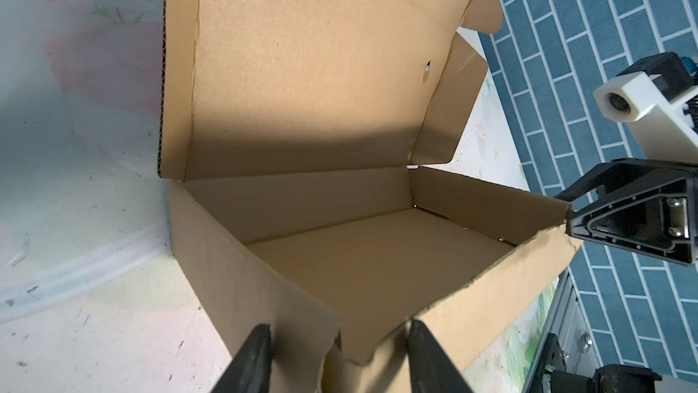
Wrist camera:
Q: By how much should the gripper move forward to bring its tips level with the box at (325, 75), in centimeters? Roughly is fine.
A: 15 centimeters in the pointing direction.
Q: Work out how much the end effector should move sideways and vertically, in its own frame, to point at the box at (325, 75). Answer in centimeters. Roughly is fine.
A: It's 1 centimeter to the left and 4 centimeters up in the gripper's frame.
